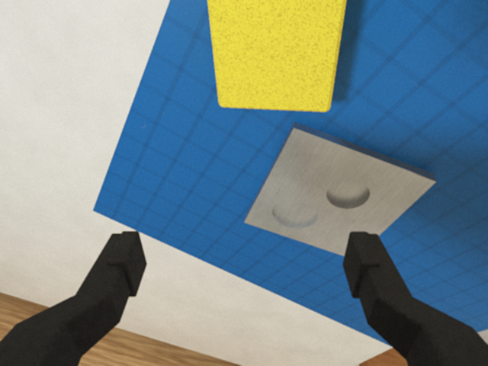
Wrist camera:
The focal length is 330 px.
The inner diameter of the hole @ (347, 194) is 1.4 inches.
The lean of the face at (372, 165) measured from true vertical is 90 deg.
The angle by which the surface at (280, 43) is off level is 0 deg.
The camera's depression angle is 46 deg.
